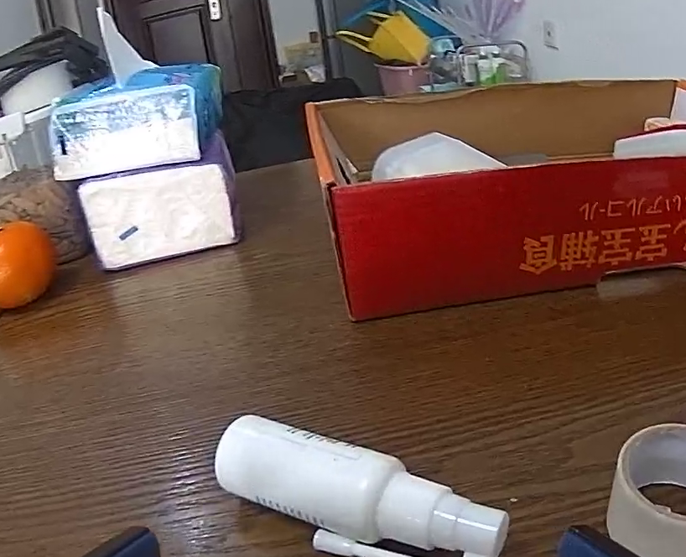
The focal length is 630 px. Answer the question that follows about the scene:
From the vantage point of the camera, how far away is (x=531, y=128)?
489mm

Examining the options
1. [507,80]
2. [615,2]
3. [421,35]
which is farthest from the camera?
[421,35]

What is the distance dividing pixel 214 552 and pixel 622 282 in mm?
241

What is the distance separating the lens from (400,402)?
243 millimetres

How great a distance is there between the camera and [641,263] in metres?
0.300

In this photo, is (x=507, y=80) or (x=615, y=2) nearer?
(x=615, y=2)

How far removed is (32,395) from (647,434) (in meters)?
0.277

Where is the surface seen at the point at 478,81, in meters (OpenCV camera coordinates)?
(0.415, -0.627, 1.876)

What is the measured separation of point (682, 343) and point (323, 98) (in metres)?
1.494

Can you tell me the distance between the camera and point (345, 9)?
110.78 inches

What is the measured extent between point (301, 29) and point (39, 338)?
170.84 inches

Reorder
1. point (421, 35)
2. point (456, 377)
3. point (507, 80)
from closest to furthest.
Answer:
point (456, 377)
point (507, 80)
point (421, 35)

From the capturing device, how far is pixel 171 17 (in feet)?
13.533

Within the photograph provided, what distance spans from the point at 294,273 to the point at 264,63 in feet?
14.198

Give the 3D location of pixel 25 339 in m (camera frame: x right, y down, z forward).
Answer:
(-0.192, 0.031, 0.345)

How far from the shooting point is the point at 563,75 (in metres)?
1.723

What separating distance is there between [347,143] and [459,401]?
0.952ft

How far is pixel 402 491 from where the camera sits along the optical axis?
16.9 cm

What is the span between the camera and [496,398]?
0.780 feet

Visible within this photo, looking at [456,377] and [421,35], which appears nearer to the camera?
[456,377]

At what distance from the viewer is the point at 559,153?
49.9 centimetres

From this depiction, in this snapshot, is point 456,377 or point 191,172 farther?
point 191,172

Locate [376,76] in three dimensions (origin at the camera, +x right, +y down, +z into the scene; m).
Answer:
(0.151, -0.942, 2.814)
